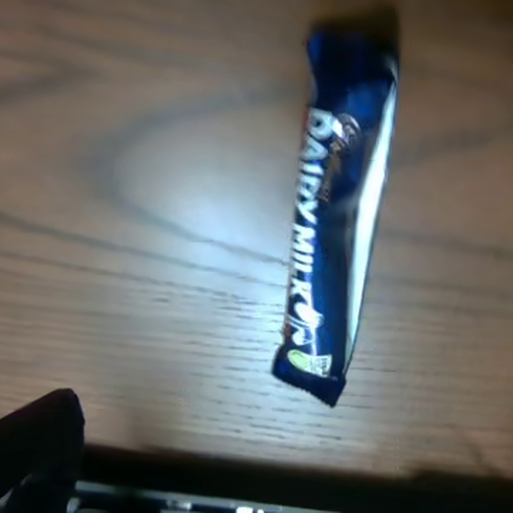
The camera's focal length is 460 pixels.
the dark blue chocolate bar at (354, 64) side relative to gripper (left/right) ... Right
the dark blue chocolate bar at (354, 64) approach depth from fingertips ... 9.9cm
